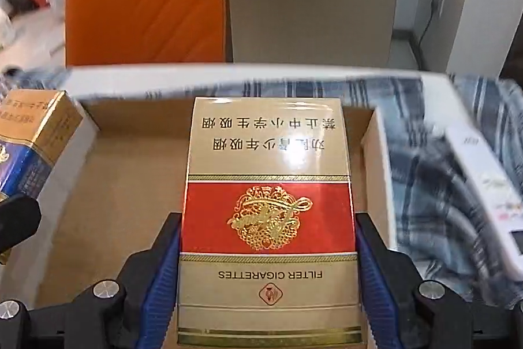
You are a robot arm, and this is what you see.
Operator: Which way, closer to the camera or farther from it, must the red-and-gold cigarette pack at (267, 259) be carried to arrive at the plaid shirt at (440, 217)?
Robot: farther
Operator: Could you work out how the box at (116, 191) must move to reach the plaid shirt at (440, 217), in terms of the camera's left/right, up/down and forward/back? Give it in m.
Robot: right: 0.231, down: 0.011, back: 0.041
Operator: To place the red-and-gold cigarette pack at (267, 259) at the box at (116, 191), which direction across the image would it travel, left or right?
Robot: left
